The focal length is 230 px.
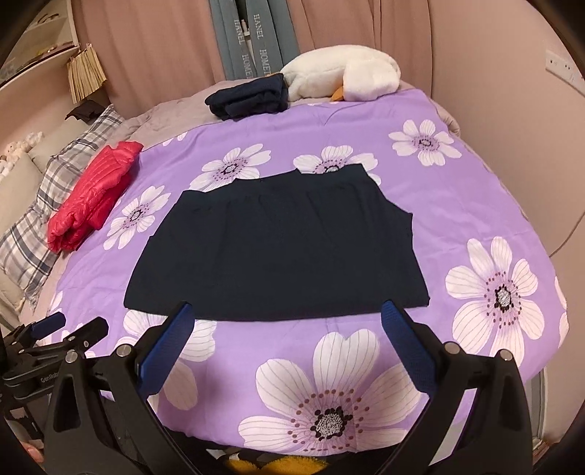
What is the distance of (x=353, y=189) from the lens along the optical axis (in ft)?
1.372

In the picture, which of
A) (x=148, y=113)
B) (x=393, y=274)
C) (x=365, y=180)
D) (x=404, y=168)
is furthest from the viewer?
(x=148, y=113)

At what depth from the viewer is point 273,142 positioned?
681 millimetres

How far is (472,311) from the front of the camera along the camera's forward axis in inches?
9.82

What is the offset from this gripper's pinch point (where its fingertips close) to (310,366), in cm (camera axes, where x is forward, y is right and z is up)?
(13.5, 2.7, -13.5)

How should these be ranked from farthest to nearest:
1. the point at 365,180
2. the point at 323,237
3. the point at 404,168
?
the point at 404,168 > the point at 365,180 > the point at 323,237

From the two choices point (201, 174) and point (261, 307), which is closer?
point (261, 307)

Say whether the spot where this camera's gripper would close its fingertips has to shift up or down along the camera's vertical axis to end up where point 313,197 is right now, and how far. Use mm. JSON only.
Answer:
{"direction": "up", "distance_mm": 114}

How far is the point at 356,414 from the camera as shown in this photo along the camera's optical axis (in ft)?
0.678

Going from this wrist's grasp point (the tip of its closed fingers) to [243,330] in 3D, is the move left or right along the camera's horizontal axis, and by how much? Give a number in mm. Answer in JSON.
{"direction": "left", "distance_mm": 71}

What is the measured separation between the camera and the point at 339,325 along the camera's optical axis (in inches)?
11.61

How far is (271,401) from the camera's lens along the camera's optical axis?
239mm

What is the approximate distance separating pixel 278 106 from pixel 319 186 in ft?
1.461

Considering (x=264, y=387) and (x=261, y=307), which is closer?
(x=264, y=387)

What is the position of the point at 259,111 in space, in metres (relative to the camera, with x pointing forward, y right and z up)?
(0.709, -0.110, 0.451)

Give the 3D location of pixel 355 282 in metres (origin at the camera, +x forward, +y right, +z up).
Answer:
(0.320, 0.098, -0.066)

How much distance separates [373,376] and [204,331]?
261 millimetres

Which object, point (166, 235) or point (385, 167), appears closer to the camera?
point (166, 235)

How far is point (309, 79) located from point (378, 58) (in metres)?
0.292

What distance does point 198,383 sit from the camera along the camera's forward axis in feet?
0.868

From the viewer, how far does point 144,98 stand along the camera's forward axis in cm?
116.0

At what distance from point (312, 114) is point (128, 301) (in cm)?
76.5

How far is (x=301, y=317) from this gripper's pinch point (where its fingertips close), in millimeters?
195

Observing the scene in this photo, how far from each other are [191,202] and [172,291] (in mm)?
239

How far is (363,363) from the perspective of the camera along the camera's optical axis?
0.828 ft

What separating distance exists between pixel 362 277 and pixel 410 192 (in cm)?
24.7

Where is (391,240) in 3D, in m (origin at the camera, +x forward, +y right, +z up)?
(0.328, 0.160, -0.004)
